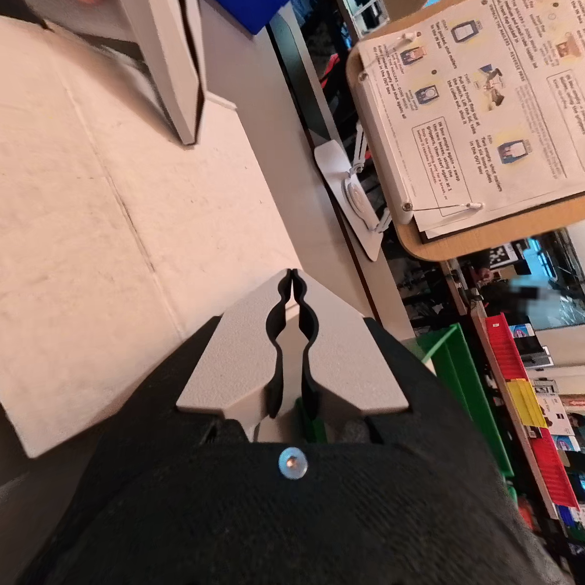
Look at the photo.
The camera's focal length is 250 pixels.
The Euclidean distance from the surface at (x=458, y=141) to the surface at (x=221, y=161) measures 12.8 inches.
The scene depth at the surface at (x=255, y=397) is 2.7 inches.
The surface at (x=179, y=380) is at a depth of 2.8 inches.
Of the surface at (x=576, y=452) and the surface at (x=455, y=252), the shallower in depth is the surface at (x=455, y=252).
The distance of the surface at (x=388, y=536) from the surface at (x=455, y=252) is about 13.7 inches.
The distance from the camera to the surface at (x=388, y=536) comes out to 1.6 inches.
